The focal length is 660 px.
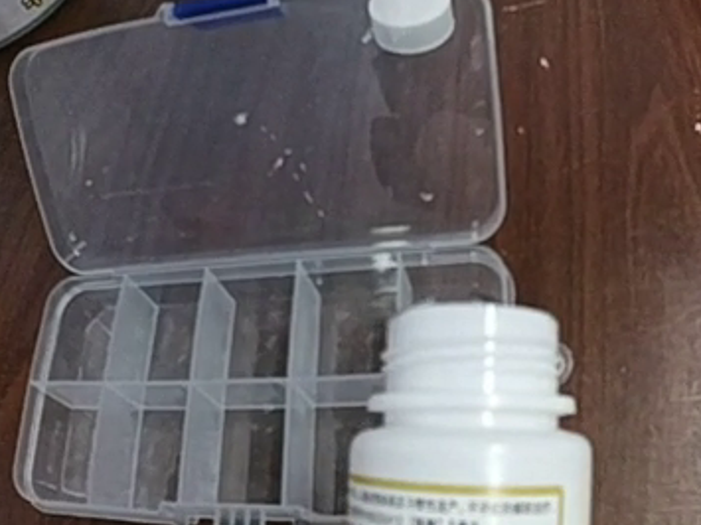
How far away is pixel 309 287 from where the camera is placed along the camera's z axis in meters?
0.175

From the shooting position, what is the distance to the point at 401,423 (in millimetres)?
81

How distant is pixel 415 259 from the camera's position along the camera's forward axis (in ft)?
0.557

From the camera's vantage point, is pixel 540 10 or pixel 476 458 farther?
pixel 540 10

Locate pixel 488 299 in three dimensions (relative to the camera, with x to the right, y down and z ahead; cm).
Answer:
(3.5, 0.9, 16.6)

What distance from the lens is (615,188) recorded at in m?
0.176

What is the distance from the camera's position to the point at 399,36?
0.148m

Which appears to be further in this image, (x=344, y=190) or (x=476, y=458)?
(x=344, y=190)

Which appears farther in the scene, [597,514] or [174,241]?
[174,241]

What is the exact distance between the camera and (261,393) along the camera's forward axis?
0.165 metres

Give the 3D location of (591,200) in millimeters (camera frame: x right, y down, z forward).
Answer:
(67, -17, 176)

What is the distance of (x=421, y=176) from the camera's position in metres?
0.162

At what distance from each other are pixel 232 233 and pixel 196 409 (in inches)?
1.89

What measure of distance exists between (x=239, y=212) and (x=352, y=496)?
0.356 ft

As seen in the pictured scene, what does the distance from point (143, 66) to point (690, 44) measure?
0.174 meters

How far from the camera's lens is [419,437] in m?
0.077

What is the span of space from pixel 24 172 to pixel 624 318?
21.8cm

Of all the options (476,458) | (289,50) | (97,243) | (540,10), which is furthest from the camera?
(540,10)

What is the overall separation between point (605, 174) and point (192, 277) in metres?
0.120

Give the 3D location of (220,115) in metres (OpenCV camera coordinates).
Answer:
(-0.034, -0.037, 0.165)

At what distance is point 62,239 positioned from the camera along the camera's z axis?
181 millimetres

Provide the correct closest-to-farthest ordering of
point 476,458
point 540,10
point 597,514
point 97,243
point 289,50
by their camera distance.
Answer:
point 476,458 < point 597,514 < point 289,50 < point 97,243 < point 540,10

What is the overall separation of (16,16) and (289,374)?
0.757 feet
